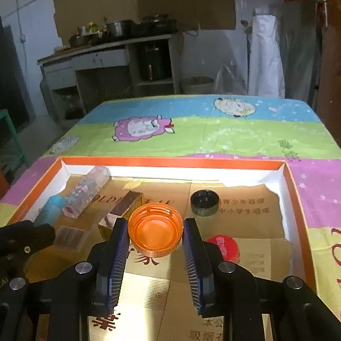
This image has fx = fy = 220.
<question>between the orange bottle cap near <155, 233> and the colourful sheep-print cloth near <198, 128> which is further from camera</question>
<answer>colourful sheep-print cloth</answer>
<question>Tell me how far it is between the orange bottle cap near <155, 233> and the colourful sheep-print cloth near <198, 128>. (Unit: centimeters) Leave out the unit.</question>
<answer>29.6</answer>
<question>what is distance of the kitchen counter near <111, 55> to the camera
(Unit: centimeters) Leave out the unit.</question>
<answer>149.5</answer>
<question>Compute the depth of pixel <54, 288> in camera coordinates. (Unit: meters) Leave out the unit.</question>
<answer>0.064</answer>
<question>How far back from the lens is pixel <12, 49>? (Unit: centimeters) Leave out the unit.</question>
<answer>198.8</answer>
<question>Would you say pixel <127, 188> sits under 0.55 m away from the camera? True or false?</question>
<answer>True.</answer>
